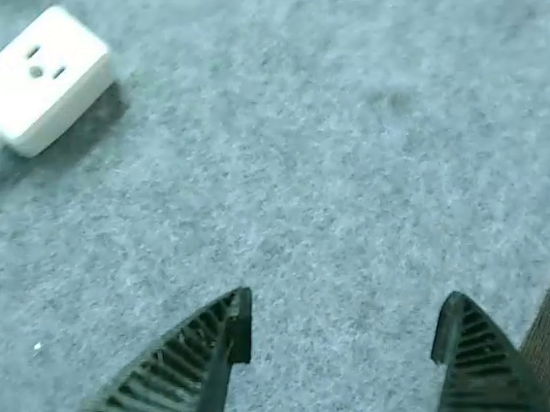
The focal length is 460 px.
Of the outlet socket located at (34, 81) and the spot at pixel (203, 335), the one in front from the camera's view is the spot at pixel (203, 335).
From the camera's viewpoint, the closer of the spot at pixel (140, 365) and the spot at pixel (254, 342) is the spot at pixel (140, 365).
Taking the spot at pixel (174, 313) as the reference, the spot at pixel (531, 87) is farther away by 2 inches.
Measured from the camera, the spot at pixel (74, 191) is 7 inches away.
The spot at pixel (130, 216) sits 7 inches from the camera.
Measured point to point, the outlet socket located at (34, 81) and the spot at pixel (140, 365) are 5 inches apart.
